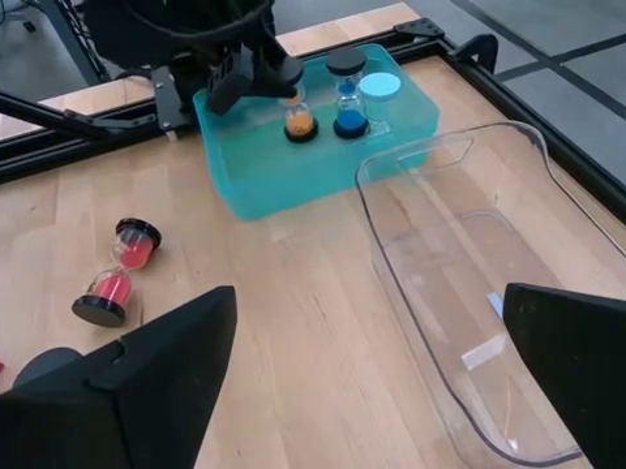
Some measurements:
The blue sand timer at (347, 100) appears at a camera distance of 52.4 centimeters.
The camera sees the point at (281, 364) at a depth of 37.3 centimeters.
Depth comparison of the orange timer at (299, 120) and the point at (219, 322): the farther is the orange timer at (299, 120).
